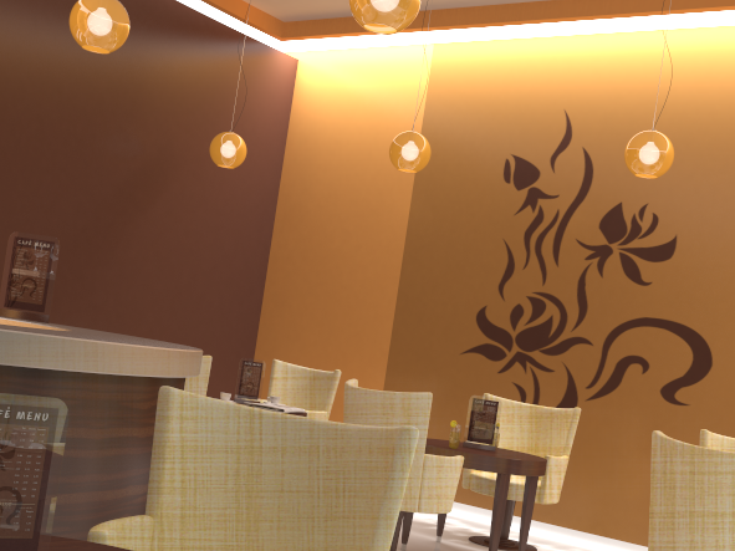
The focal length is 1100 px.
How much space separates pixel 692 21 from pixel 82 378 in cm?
602

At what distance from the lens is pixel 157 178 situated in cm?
911

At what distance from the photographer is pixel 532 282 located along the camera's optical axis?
862cm

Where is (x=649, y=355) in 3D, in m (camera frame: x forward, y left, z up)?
(7.96, -2.05, -0.58)

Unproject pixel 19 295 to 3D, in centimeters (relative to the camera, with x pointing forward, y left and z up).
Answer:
(531, 167, -10)

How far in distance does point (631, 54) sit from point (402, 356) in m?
3.02

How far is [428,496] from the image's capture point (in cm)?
605

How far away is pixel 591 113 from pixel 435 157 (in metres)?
1.42

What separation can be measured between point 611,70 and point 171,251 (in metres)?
3.85

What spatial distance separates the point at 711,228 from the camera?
25.7 ft

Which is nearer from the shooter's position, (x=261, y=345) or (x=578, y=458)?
(x=578, y=458)

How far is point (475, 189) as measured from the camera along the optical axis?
9063 millimetres

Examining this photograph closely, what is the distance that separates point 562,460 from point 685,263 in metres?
1.73

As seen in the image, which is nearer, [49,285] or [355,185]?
[49,285]

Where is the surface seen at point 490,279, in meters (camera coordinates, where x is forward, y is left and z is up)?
(8.86, -0.99, -0.03)

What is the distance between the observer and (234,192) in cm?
989

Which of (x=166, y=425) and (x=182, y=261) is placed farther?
(x=182, y=261)

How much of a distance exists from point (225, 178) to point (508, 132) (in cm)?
254

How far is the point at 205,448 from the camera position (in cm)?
298

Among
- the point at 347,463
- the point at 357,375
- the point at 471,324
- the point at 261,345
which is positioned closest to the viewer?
the point at 347,463

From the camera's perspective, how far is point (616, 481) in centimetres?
797

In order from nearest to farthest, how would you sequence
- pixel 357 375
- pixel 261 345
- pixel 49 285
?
1. pixel 49 285
2. pixel 357 375
3. pixel 261 345

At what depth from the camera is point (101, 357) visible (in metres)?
3.40
